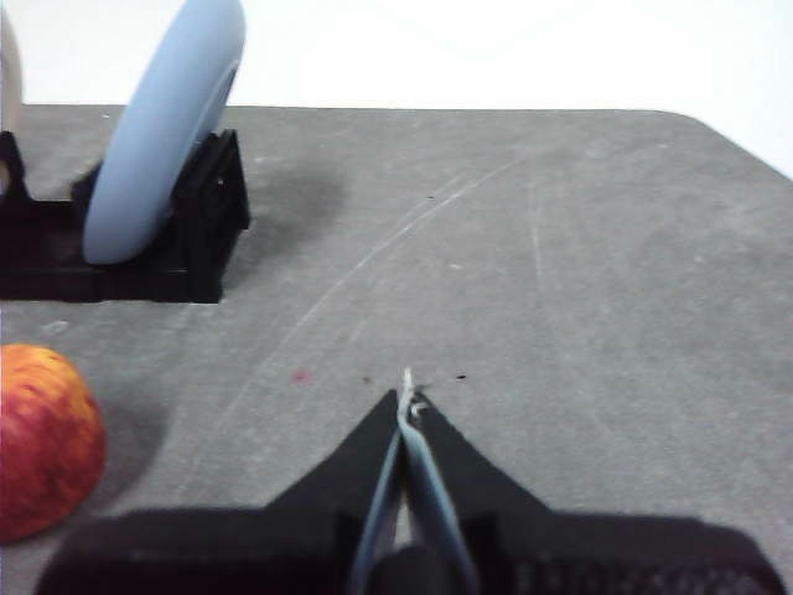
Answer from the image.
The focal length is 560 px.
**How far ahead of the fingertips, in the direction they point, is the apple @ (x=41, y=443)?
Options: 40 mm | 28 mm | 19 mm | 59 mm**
59 mm

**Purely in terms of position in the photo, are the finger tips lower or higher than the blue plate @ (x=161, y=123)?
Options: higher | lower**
lower

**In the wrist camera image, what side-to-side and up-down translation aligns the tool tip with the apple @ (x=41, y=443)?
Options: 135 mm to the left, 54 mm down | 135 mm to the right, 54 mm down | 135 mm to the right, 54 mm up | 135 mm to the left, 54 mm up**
135 mm to the left, 54 mm down

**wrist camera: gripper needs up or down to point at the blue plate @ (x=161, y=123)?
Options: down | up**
up

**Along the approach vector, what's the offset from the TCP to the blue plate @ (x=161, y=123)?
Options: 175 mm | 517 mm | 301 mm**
175 mm

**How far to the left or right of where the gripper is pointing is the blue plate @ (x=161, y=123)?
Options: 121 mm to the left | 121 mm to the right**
121 mm to the left

